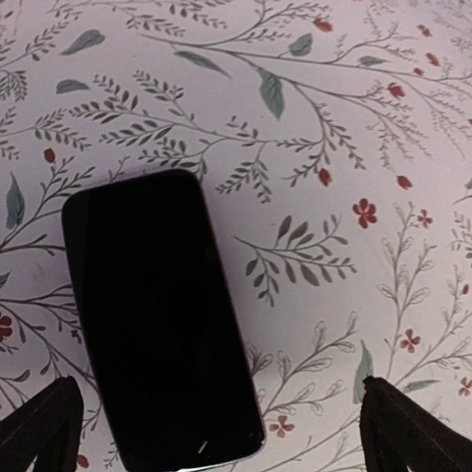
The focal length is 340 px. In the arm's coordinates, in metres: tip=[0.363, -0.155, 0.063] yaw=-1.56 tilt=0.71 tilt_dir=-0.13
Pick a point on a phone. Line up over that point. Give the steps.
Phone: at (161, 331)
Going straight down, the gripper lands at: (207, 373)
Error right in the image ≈ -0.021 m
Error up in the image ≈ 0.019 m
Image right, in the arm's axes = (cos(yaw), sin(yaw)) = (cos(-1.56), sin(-1.56)) = (0.011, -1.000)
Image up, in the arm's axes = (-sin(yaw), cos(yaw)) = (1.000, 0.011)
Move = error right * image right + error up * image up = -0.021 * (0.011, -1.000) + 0.019 * (1.000, 0.011) = (0.019, 0.021) m
Goal = tip + move = (0.363, -0.155) + (0.019, 0.021) = (0.382, -0.134) m
Length of the move = sqrt(0.019^2 + 0.021^2) = 0.028 m
Lined up to begin with (within 0.02 m)? 0.028 >= 0.02, so no
